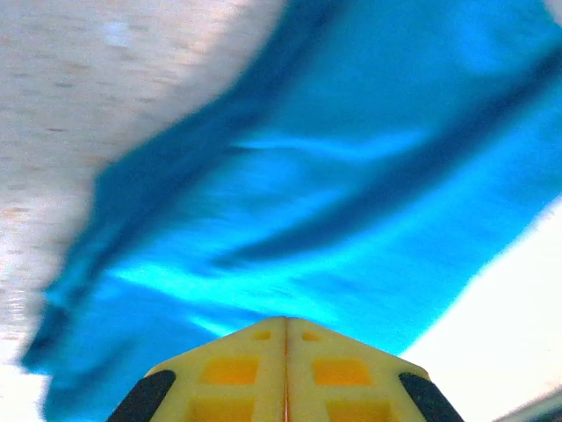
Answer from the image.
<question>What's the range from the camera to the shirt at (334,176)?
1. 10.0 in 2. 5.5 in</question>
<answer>2.</answer>
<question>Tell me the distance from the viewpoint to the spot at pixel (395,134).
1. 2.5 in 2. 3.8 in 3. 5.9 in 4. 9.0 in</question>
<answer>3.</answer>
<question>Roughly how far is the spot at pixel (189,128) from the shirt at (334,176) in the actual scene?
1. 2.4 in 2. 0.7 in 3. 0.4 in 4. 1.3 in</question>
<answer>1.</answer>
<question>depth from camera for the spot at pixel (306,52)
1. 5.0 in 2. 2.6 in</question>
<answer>1.</answer>
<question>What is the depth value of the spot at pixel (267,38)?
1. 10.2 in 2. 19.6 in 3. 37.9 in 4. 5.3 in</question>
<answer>4.</answer>
